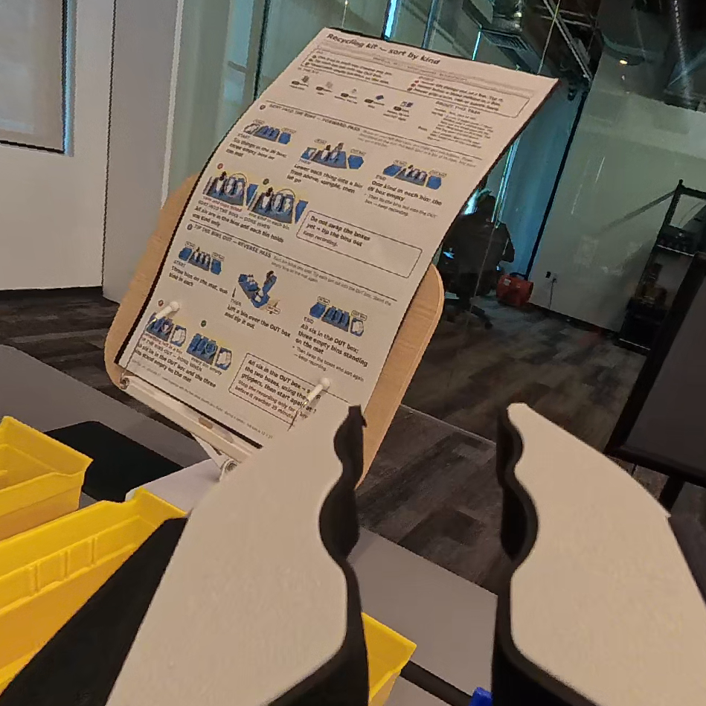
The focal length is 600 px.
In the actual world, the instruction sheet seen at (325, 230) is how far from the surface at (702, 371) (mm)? 574 millimetres
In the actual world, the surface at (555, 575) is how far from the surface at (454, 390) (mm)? 3705 millimetres
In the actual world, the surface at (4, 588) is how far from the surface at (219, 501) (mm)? 422 millimetres
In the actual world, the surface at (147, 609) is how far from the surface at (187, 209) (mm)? 626 millimetres
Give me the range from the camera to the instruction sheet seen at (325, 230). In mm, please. 574 millimetres
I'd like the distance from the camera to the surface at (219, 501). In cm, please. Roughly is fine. 10 centimetres
